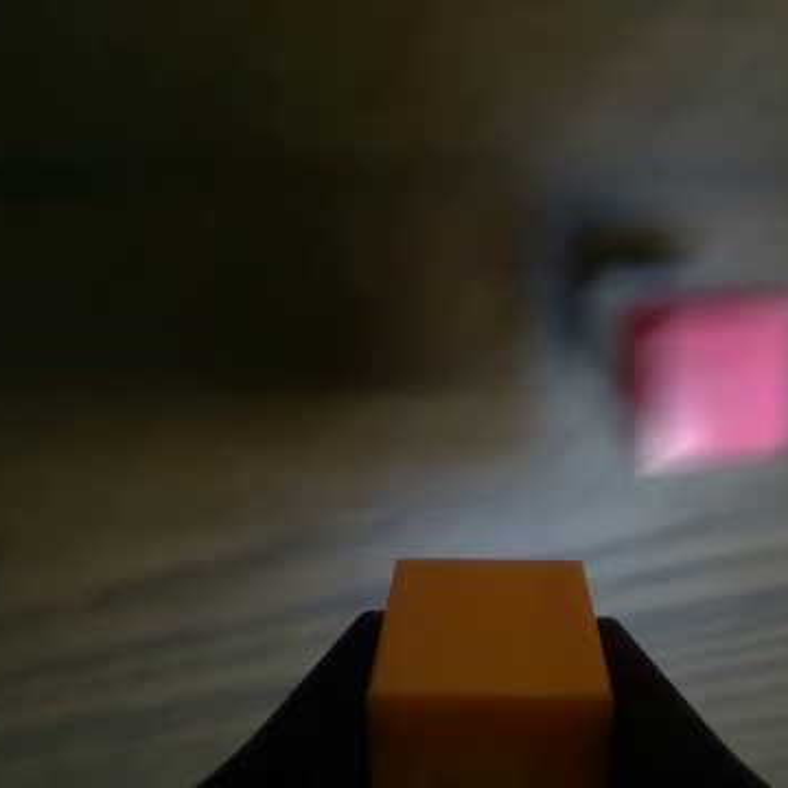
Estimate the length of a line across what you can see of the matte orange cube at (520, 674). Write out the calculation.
Physical size ≈ 2.6 cm
Edge pixels: (373, 674), (607, 674)
Size in the image = 607 - 373 = 234 px
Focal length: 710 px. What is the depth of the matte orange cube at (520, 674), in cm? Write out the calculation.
Distance from the camera = focal length × physical size / size in the image = 710 × 2.6 / 234 = 7.9 cm
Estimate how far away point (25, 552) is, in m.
0.174
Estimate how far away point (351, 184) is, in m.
0.157
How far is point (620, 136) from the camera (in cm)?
15.8
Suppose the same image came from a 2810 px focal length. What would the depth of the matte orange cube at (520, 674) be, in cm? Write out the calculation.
Distance from the camera = focal length × physical size / size in the image = 2810 × 2.6 / 234 = 31.2 cm
